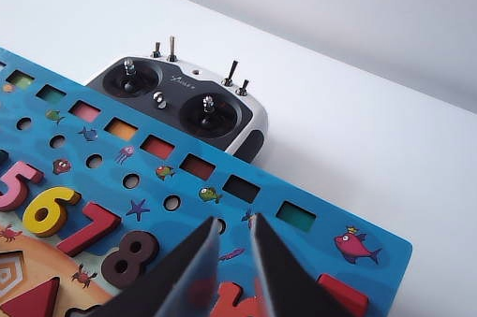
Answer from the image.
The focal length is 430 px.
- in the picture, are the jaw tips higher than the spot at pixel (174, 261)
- Yes.
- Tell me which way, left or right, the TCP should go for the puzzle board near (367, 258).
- In the photo, the puzzle board near (367, 258) is found to the right of the gripper.
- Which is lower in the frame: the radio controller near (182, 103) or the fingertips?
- The fingertips are lower in the frame.
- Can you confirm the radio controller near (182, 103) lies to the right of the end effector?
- No
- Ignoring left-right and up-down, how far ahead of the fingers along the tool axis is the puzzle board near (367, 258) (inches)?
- The gripper's remaining advance to be level with the puzzle board near (367, 258) is 4.3 inches.
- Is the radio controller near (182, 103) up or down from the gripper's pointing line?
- In the end effector's frame, the vertical direction toward the radio controller near (182, 103) is down.
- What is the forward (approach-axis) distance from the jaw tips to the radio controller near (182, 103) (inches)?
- Ignoring sideways offset, the radio controller near (182, 103) is ahead of the fingertips along the gripper's axis by 9.7 inches.
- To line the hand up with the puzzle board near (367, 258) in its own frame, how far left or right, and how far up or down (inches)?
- The alignment correction needed for the puzzle board near (367, 258) in the tool frame is 3.1 inches right and 3.9 inches down.
